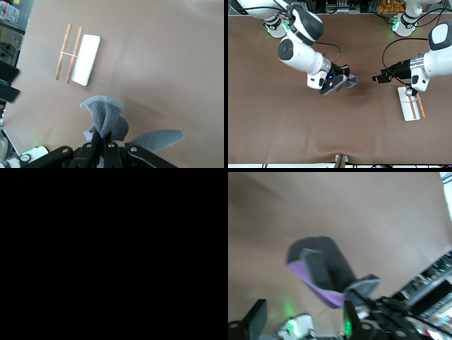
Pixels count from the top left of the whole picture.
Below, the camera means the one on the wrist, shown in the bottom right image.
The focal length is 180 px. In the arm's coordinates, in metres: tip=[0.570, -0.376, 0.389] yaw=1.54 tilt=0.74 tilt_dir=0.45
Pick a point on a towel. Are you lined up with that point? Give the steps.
Towel: at (319, 261)
Going straight down, the gripper lands at: (249, 176)
Gap right in the picture ≈ 0.067 m
Gap up in the picture ≈ -0.070 m
Picture right, in the arm's axes = (cos(yaw), sin(yaw)) = (cos(1.54), sin(1.54)) = (0.031, 1.000)
Picture up, in the arm's axes = (-sin(yaw), cos(yaw)) = (-1.000, 0.031)
Move = gap right × picture right + gap up × picture up = 0.067 × (0.031, 1.000) + (-0.070) × (-1.000, 0.031) = (0.072, 0.065) m
Target = tip + move = (0.570, -0.376) + (0.072, 0.065) = (0.642, -0.311) m
Length of the move = √(0.072² + 0.065²) = 0.097 m
Lined up (within 0.02 m)? 0.097 ≥ 0.02, so no
